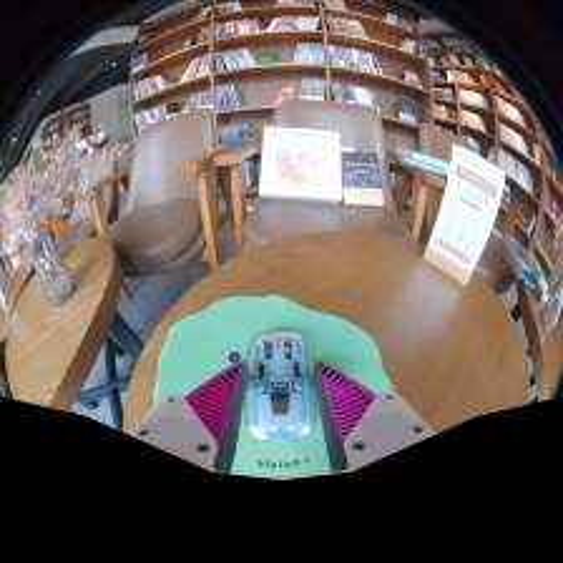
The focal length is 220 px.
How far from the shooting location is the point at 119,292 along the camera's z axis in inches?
13.55

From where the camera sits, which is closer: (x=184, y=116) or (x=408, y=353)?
(x=408, y=353)

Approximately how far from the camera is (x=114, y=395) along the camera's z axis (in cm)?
50.5

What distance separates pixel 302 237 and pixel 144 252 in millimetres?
470

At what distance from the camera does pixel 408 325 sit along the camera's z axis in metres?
0.239

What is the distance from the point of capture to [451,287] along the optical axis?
283mm

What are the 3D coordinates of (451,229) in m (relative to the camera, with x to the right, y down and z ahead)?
(0.287, -0.086, 0.281)

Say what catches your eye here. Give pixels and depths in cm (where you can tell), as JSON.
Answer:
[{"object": "white sign", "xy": [468, 214]}, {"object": "round wooden table", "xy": [428, 340], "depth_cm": 21.9}, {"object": "light green mat", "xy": [290, 315], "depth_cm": 25.8}]

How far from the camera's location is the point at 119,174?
76.4cm

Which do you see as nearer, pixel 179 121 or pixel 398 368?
pixel 398 368

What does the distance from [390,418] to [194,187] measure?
101.2 cm

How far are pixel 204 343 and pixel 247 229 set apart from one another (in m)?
0.422

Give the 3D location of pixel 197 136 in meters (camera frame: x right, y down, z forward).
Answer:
(-0.365, -0.622, 0.748)

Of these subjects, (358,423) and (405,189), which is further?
(405,189)

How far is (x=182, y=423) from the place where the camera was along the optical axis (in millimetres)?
75

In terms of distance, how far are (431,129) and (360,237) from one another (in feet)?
2.700

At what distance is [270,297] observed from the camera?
0.279m

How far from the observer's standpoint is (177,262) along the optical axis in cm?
62.4
